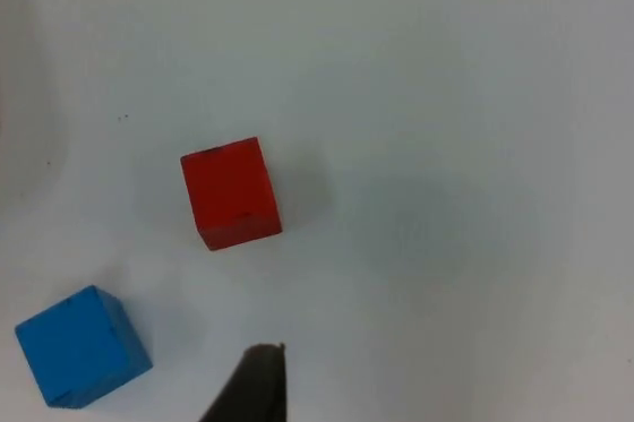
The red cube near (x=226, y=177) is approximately 4.7 cm in width.
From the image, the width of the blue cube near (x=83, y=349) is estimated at 5.9 cm.
